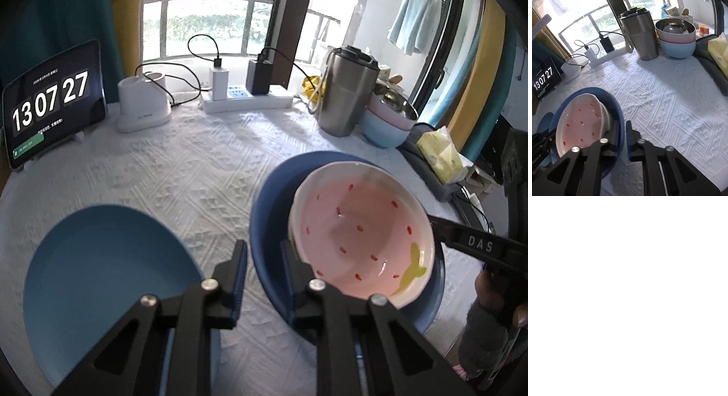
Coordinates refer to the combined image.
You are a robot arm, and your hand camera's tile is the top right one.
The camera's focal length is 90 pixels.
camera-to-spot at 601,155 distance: 6.1 centimetres
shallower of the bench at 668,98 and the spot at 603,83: the bench at 668,98
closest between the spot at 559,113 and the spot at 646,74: the spot at 559,113
